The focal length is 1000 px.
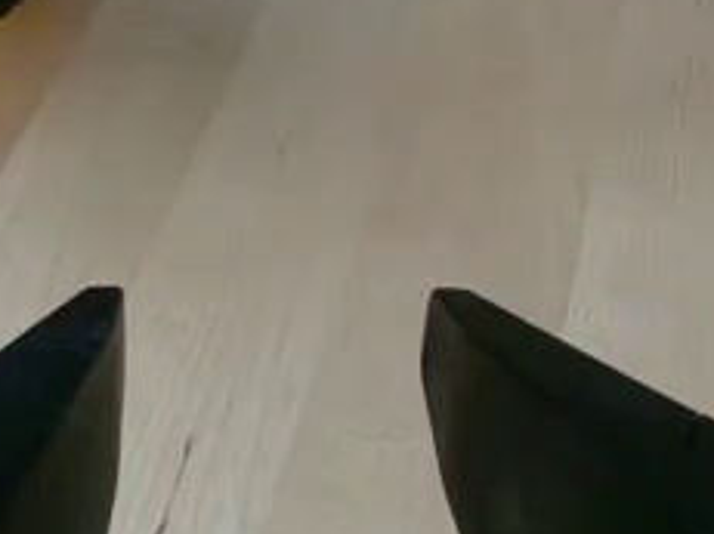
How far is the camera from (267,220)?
0.243 m

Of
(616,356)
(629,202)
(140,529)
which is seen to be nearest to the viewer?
(140,529)

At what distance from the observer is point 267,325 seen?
0.227 meters

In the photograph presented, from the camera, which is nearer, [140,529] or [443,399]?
[443,399]

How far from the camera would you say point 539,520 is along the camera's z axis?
8.6 centimetres

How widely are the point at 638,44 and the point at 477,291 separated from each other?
0.295ft

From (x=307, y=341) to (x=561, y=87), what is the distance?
3.83 inches

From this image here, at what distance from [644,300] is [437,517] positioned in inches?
2.66

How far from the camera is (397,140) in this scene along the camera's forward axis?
25.7 centimetres

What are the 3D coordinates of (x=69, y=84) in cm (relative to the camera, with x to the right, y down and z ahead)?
(-8.0, -5.1, 27.0)

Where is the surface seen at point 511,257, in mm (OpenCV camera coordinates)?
(34, -3, 237)

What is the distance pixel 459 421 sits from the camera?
100mm

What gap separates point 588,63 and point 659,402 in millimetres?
199

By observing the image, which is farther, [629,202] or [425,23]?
[425,23]

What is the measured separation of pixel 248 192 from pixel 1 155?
6.9 centimetres

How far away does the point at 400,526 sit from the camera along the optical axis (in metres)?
0.203

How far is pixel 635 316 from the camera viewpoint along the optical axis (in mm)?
229

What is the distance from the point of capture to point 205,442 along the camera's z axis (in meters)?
0.211

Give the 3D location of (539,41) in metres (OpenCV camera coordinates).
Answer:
(0.048, -0.061, 0.275)

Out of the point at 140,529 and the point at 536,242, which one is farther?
the point at 536,242

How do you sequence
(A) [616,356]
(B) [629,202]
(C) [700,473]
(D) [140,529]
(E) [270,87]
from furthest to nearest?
(E) [270,87] > (B) [629,202] > (A) [616,356] > (D) [140,529] > (C) [700,473]

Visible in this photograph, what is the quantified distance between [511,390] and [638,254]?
0.157 metres

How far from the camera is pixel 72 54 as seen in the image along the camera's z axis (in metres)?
0.277
